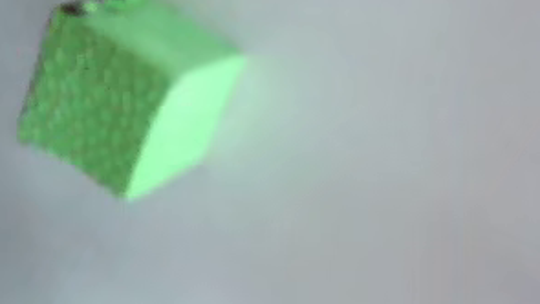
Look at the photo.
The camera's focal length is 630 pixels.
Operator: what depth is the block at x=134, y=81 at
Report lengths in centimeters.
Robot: It's about 12.4 centimeters away.
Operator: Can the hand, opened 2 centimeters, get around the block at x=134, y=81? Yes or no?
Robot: No
